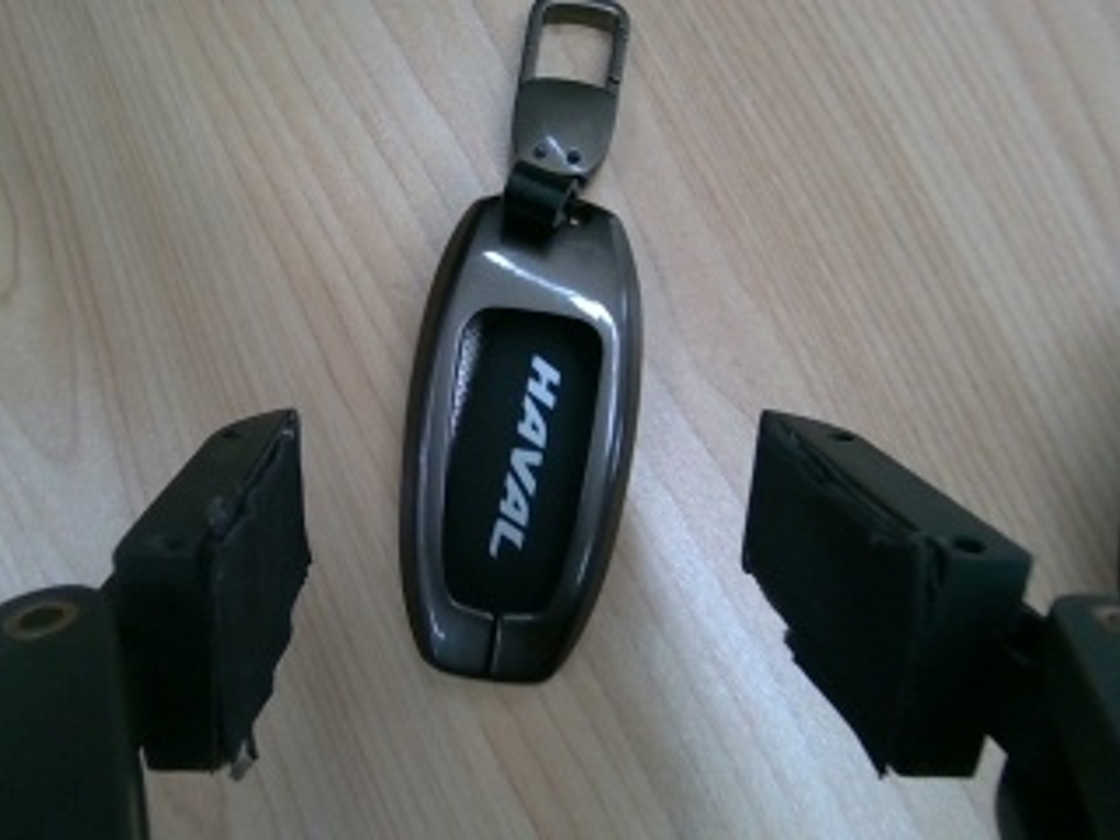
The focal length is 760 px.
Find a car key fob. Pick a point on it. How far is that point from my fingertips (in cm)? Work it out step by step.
Where the fingertips would meet: pixel (521, 463), depth ≈ 11.2 cm
Car key fob: pixel (526, 376), depth ≈ 13.8 cm
Ahead = object depth − fingertip depth = 13.8 − 11.2 = 2.6 cm
Right of the fingertips ≈ 0.3 cm
Down from the fingertips ≈ -1.4 cm
Total distance = √(ahead² + right² + down²) = √(2.6² + 0.3² + (-1.4)²) = 3.0 cm
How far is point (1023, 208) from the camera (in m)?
0.156
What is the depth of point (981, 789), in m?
0.141
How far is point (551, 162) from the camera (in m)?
0.148
